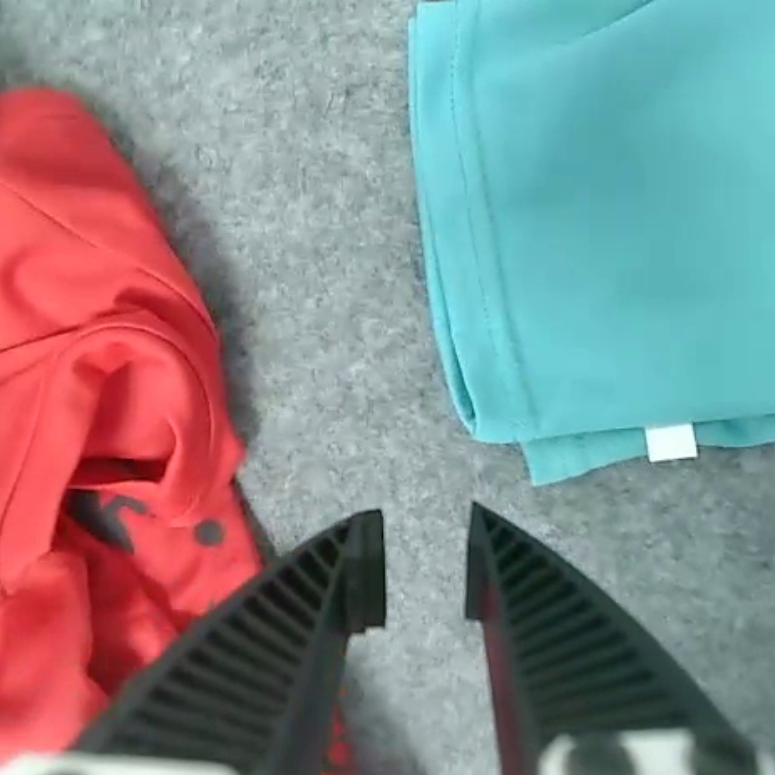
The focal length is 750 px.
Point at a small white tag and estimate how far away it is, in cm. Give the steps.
Pixel: (672, 442)
Endpoints: (647, 445), (695, 440)
Apparent size = sqrt((695 - 647)^2 + (445 - 440)^2) = 48 px
Physical size ≈ 1.4 cm
Distance = focal length * physical size / apparent size = 750 * 1.4 / 48 = 21.9 cm
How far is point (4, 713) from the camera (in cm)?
20.8
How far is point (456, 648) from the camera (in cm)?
24.9
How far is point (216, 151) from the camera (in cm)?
24.9
